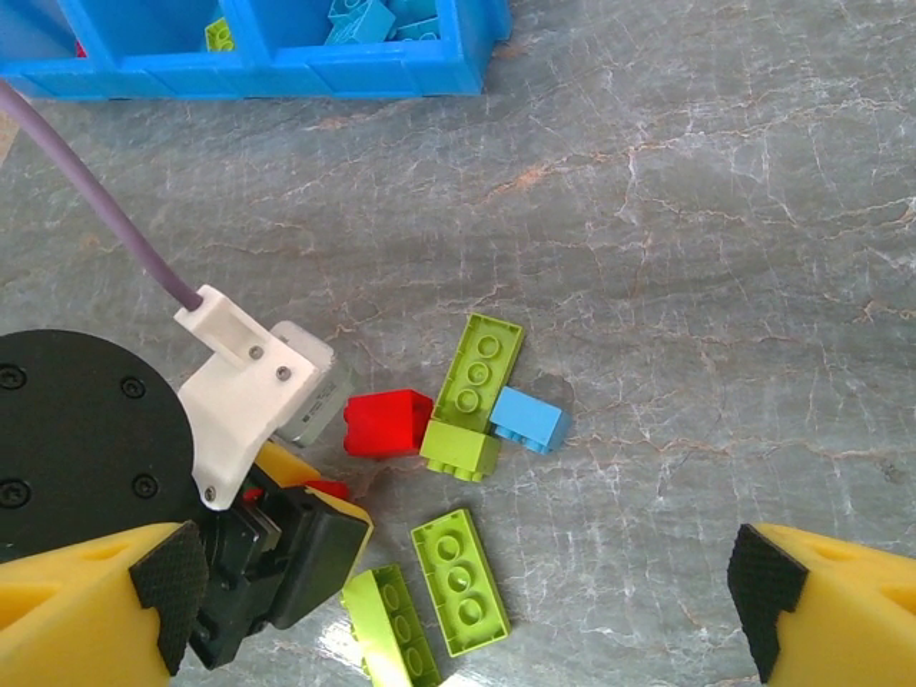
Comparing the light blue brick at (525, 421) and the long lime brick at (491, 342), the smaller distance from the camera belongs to the light blue brick.
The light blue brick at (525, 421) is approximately 2.4 centimetres in width.
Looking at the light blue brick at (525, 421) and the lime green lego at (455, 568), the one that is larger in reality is the lime green lego.
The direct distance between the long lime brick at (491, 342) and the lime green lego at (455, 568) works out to 12.0 centimetres.
